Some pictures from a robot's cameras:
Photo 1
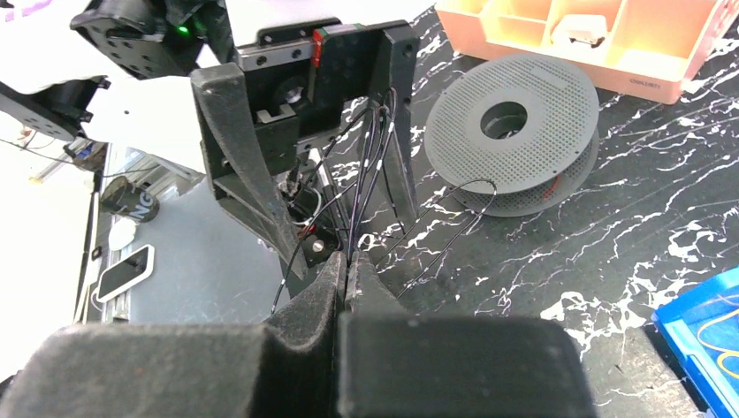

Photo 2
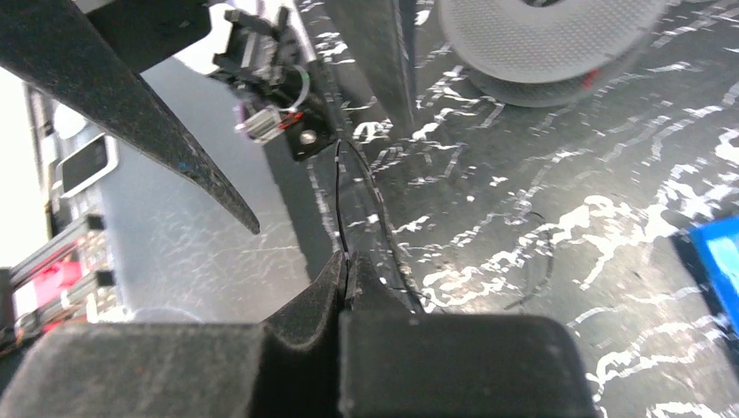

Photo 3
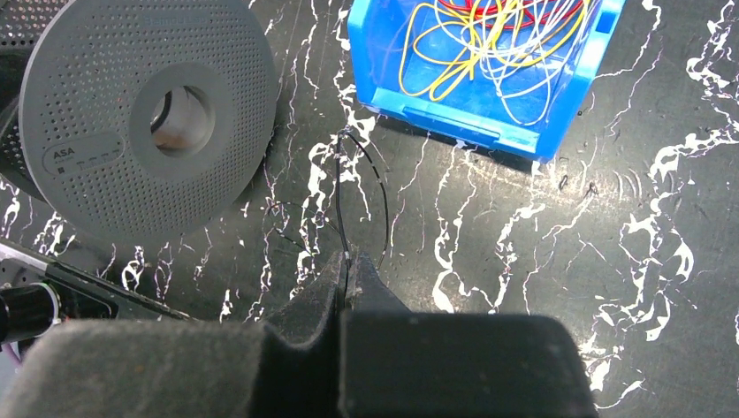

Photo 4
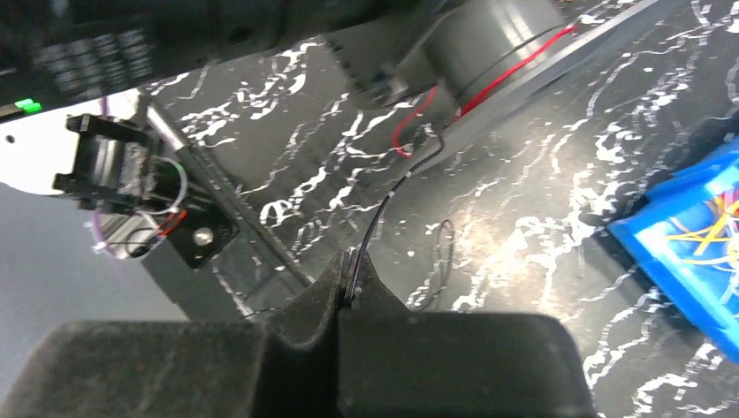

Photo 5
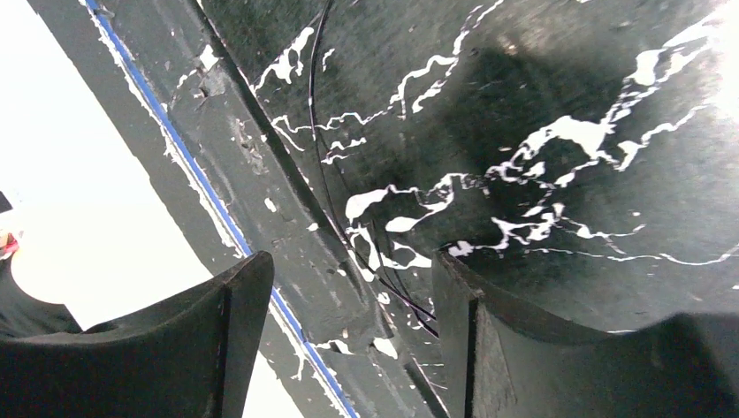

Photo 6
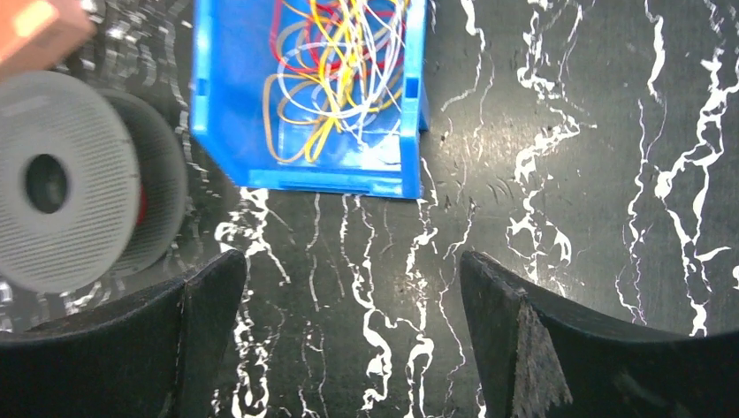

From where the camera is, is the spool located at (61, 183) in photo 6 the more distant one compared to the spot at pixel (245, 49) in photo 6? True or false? True
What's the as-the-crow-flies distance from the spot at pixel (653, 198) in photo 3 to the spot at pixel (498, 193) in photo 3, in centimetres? The estimated distance from the spot at pixel (498, 193) in photo 3 to the spot at pixel (653, 198) in photo 3 is 11.5 centimeters.
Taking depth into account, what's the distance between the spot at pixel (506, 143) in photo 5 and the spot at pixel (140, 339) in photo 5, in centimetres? Measured in 3D, the distance from the spot at pixel (506, 143) in photo 5 to the spot at pixel (140, 339) in photo 5 is 10.8 centimeters.
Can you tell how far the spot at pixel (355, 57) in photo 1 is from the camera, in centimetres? Seen from the camera, the spot at pixel (355, 57) in photo 1 lies at a depth of 22.4 centimeters.
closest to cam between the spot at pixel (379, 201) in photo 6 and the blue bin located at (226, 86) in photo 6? Checking the spot at pixel (379, 201) in photo 6 against the blue bin located at (226, 86) in photo 6, the one with less depth is the blue bin located at (226, 86) in photo 6.
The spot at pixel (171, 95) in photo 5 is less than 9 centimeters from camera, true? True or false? False
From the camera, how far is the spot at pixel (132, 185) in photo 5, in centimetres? The range from the camera to the spot at pixel (132, 185) in photo 5 is 27.3 centimeters.
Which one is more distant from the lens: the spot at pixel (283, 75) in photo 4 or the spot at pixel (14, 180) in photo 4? Comparing how far the spot at pixel (283, 75) in photo 4 and the spot at pixel (14, 180) in photo 4 are from the camera, the farther is the spot at pixel (283, 75) in photo 4.
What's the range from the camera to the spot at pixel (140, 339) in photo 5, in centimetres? The distance between the lens and the spot at pixel (140, 339) in photo 5 is 6.3 centimeters.
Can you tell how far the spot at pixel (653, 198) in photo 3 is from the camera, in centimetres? The picture puts the spot at pixel (653, 198) in photo 3 at a depth of 29.2 centimeters.
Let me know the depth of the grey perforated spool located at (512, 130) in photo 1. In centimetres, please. The camera depth at the grey perforated spool located at (512, 130) in photo 1 is 47.4 centimeters.
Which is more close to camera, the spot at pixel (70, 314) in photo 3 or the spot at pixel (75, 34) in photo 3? Between the spot at pixel (70, 314) in photo 3 and the spot at pixel (75, 34) in photo 3, the one that comes first in depth is the spot at pixel (75, 34) in photo 3.
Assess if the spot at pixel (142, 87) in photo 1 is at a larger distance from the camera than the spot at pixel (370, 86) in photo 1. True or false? True
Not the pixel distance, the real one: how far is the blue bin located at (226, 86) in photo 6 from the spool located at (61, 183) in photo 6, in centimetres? Taking depth into account, the blue bin located at (226, 86) in photo 6 and the spool located at (61, 183) in photo 6 are 21.0 centimeters apart.
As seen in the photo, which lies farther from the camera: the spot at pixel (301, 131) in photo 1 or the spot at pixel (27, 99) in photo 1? Comparing the spot at pixel (301, 131) in photo 1 with the spot at pixel (27, 99) in photo 1, the object at greater depth is the spot at pixel (27, 99) in photo 1.
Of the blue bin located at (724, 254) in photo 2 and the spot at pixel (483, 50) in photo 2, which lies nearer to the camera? Looking at the blue bin located at (724, 254) in photo 2 and the spot at pixel (483, 50) in photo 2, what sits nearer the lens is the blue bin located at (724, 254) in photo 2.
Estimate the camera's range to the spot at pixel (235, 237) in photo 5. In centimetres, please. The spot at pixel (235, 237) in photo 5 has a depth from the camera of 22.8 centimeters.
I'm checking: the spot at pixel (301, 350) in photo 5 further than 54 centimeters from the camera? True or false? False
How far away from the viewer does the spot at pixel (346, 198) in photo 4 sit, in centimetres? The distance from the camera to the spot at pixel (346, 198) in photo 4 comes out to 41.8 centimeters.
